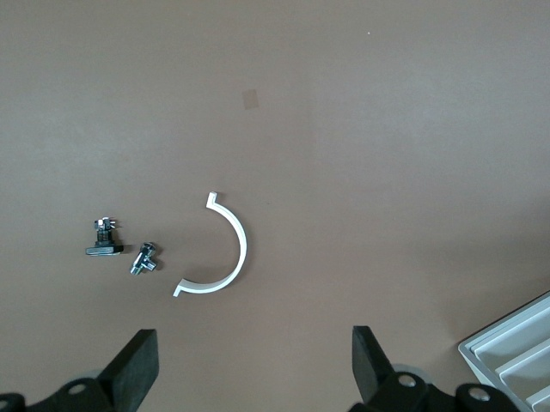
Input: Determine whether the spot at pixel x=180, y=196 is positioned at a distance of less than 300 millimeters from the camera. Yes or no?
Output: No.
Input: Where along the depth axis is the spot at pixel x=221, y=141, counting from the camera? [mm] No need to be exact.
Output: About 553 millimeters.
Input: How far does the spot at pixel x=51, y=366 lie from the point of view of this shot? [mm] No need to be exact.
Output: About 618 millimeters.
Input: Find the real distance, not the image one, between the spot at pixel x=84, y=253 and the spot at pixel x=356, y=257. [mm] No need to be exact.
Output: About 477 millimeters.
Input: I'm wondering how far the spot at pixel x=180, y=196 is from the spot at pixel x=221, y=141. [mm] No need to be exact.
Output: About 117 millimeters.
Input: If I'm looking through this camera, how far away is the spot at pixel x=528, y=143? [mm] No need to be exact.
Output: About 537 millimeters.
